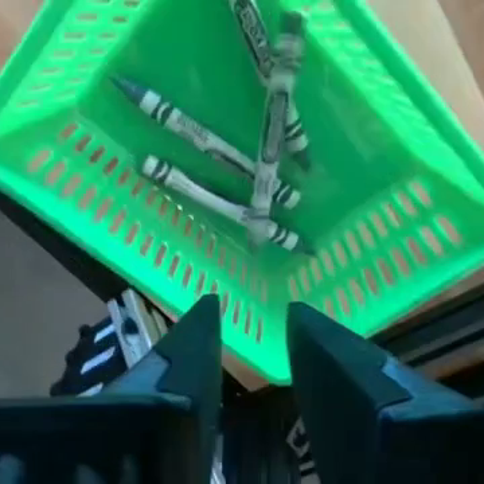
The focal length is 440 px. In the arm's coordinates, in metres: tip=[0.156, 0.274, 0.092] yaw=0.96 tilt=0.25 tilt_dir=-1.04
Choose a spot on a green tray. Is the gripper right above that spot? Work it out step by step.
Green tray: at (242, 202)
Going straight down, the gripper lands at: (270, 179)
Offset right in the picture ~ -0.012 m
Offset up in the picture ~ -0.018 m
Picture right, in the arm's axes = (cos(yaw), sin(yaw)) = (cos(0.96), sin(0.96)) = (0.574, 0.819)
Picture up, in the arm's axes = (-sin(yaw), cos(yaw)) = (-0.819, 0.574)
Move = offset right * picture right + offset up * picture up = -0.012 * (0.574, 0.819) + (-0.018) * (-0.819, 0.574) = (0.008, -0.020) m
Goal = tip + move = (0.156, 0.274) + (0.008, -0.020) = (0.164, 0.254) m
Distance to move = sqrt(0.008**2 + (-0.020)**2) = 0.022 m
Lined up (within 0.02 m)? 0.022 >= 0.02, so no
